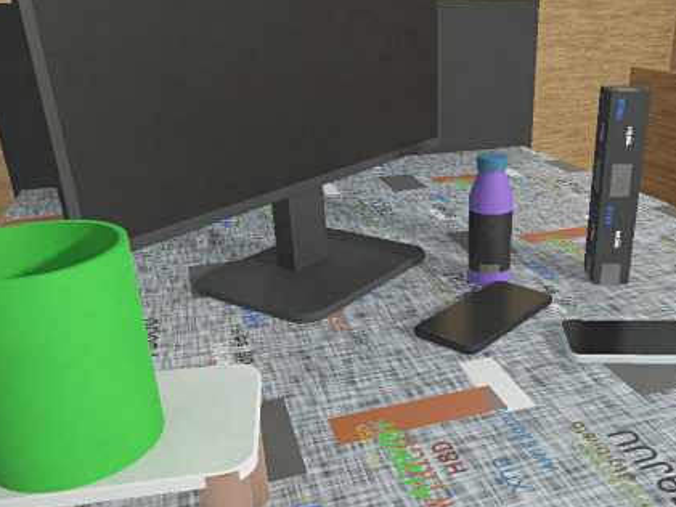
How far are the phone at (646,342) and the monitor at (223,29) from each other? About 44.5cm.
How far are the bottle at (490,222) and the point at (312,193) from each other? About 19.5cm.
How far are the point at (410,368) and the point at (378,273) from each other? About 18.7cm.
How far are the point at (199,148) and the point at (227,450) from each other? About 34.2cm.
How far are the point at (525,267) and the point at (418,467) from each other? About 37.0cm.
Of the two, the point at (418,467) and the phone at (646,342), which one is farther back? The phone at (646,342).
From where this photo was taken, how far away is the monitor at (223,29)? About 60.2cm.
